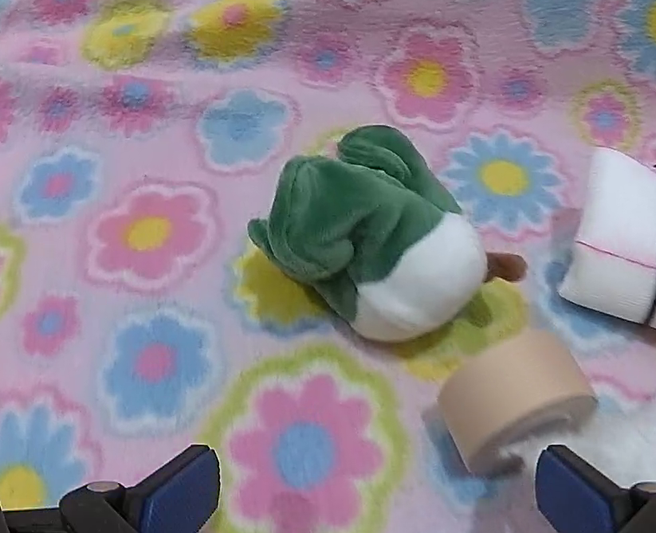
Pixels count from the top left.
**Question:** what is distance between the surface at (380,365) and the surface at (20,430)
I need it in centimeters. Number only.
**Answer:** 13.9

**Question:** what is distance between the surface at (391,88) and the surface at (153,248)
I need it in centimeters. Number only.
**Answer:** 16.6

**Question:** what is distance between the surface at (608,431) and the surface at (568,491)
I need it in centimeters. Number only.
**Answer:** 4.1

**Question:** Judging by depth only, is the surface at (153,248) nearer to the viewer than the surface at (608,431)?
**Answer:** No.

